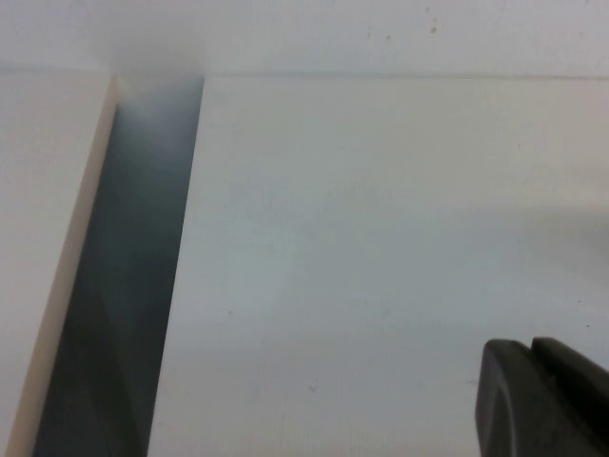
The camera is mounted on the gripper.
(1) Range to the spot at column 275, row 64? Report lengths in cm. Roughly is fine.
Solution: approx. 58 centimeters
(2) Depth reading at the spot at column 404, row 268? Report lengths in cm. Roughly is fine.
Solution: approx. 37 centimeters
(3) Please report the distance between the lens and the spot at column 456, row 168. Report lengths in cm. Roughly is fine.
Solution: approx. 47 centimeters
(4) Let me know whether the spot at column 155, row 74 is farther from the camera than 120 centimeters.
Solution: no
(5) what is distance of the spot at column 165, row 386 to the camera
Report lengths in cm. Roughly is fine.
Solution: approx. 30 centimeters
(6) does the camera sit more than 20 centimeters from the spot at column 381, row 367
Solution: yes
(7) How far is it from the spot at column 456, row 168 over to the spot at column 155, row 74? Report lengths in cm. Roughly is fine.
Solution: approx. 31 centimeters
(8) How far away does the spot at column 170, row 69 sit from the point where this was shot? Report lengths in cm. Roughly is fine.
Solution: approx. 58 centimeters
